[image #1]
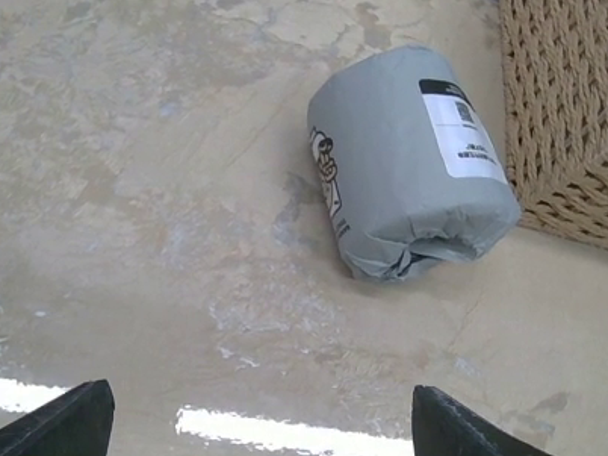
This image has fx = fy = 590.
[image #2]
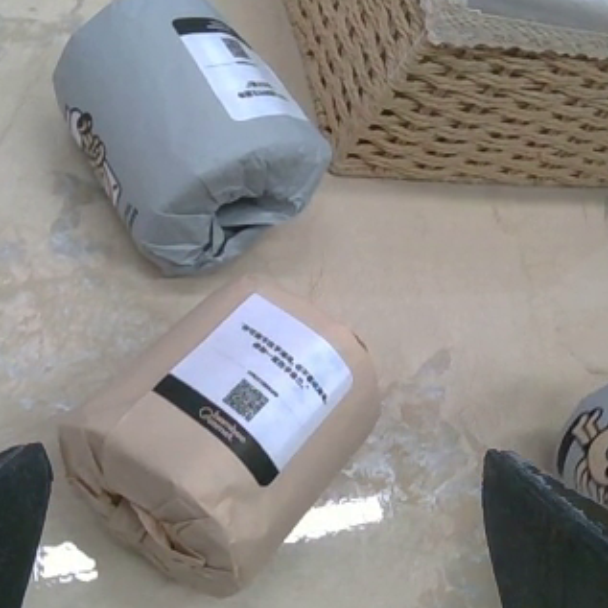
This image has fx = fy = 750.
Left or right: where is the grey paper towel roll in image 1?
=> right
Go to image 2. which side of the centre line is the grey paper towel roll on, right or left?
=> left
